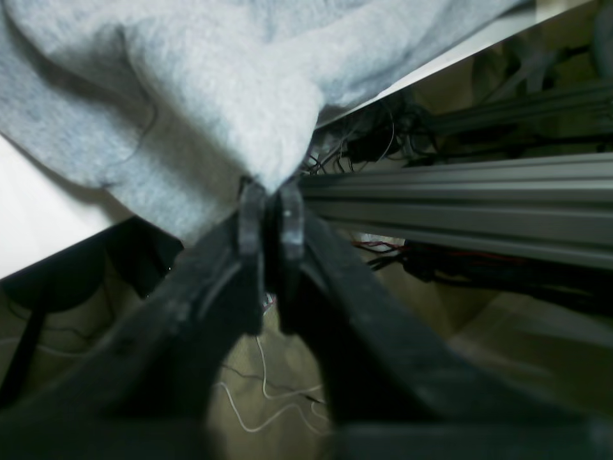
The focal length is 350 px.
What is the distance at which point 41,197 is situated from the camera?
0.634 ft

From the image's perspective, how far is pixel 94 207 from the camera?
20.9 cm

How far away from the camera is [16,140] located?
0.558ft

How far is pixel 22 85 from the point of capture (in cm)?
16.7

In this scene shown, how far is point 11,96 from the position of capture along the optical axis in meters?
0.166

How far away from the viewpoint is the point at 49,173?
0.636 feet

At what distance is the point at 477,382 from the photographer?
0.054 meters
